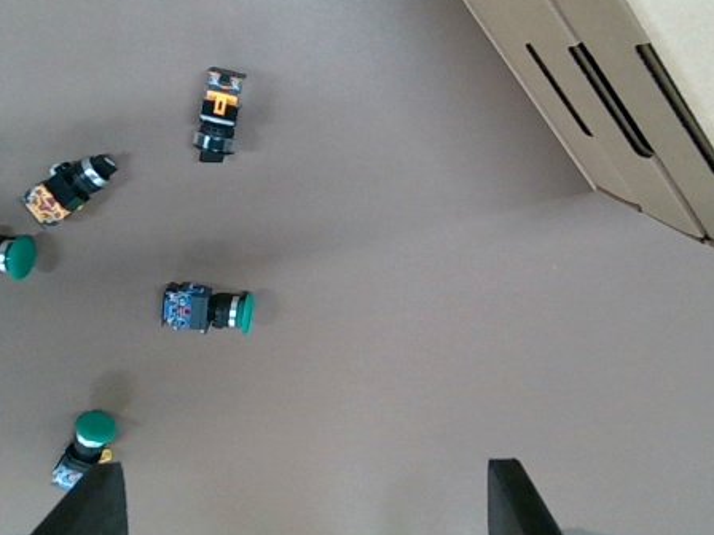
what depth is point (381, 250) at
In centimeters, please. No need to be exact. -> roughly 57 centimeters
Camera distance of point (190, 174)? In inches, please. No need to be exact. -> roughly 21 inches
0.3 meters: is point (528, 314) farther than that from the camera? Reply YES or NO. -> YES
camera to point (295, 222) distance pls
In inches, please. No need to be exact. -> roughly 22 inches
